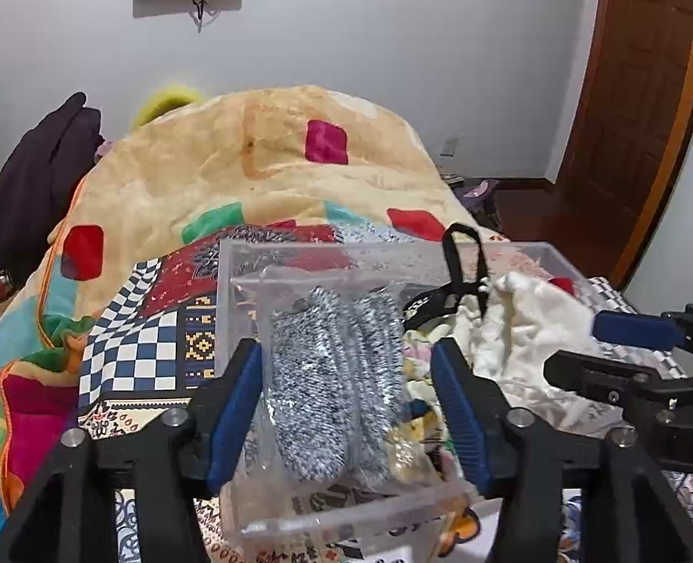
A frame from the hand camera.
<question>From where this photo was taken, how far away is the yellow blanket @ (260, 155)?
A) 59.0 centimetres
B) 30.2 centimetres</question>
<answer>A</answer>
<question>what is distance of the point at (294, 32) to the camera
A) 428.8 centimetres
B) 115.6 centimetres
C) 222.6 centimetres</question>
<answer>B</answer>
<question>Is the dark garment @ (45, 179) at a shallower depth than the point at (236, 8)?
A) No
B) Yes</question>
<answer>B</answer>
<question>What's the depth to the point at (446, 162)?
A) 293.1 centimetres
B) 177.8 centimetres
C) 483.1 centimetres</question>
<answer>B</answer>
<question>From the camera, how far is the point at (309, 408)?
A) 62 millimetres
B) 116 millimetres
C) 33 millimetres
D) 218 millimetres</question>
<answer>B</answer>
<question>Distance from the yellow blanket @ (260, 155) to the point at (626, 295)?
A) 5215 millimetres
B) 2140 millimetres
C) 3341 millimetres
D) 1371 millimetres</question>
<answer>D</answer>
